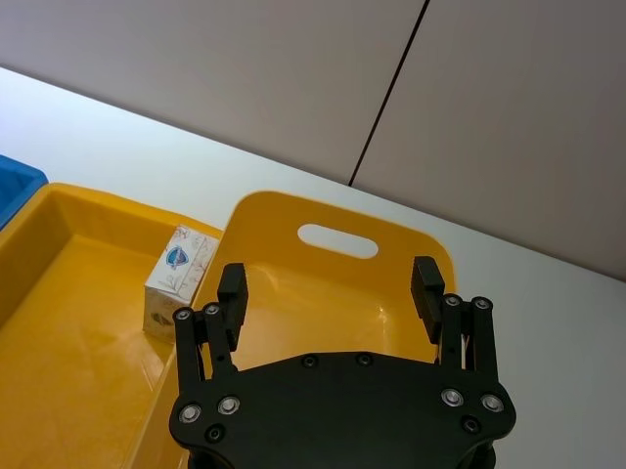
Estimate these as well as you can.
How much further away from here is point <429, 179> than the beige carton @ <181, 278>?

19.7 cm.

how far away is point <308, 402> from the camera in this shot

10.8 cm.

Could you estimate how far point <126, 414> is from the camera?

30.8 cm.

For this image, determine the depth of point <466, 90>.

38.1 cm.

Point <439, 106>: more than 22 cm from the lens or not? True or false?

True.

